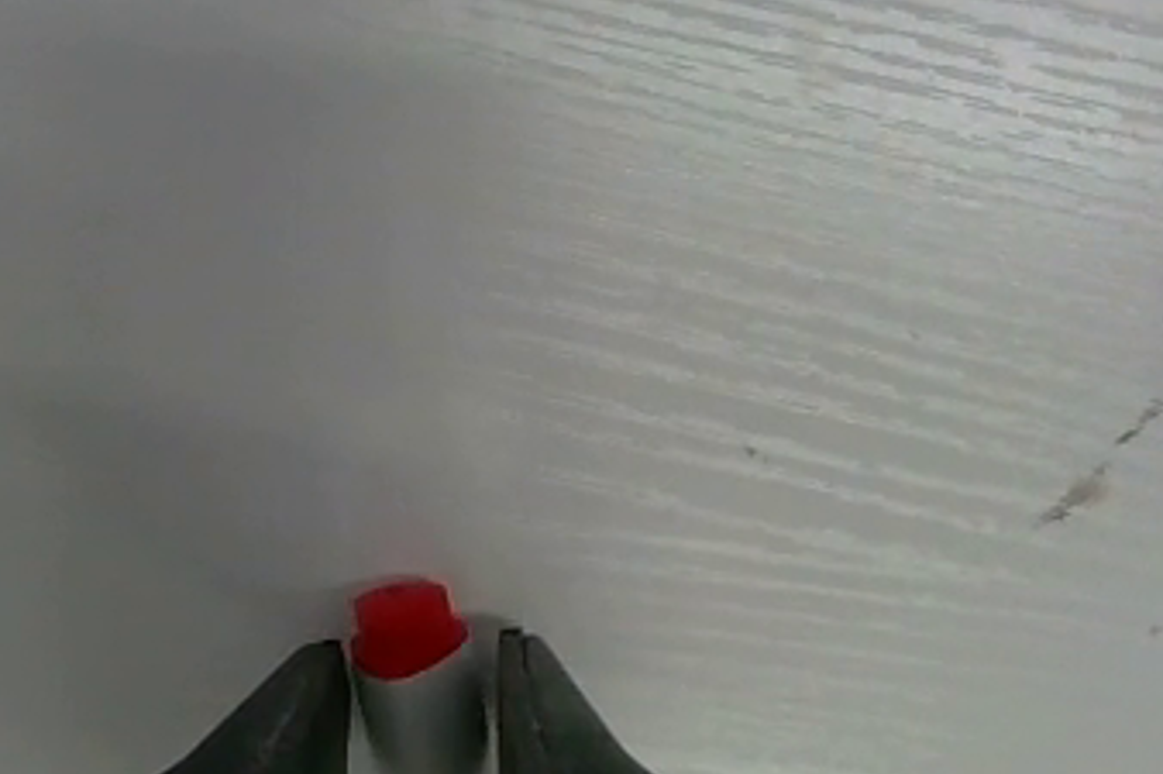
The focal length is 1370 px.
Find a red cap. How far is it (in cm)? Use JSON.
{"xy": [411, 631], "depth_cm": 14.9}
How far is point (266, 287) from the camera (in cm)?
14.1
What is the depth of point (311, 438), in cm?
14.6
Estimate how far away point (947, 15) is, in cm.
13.7
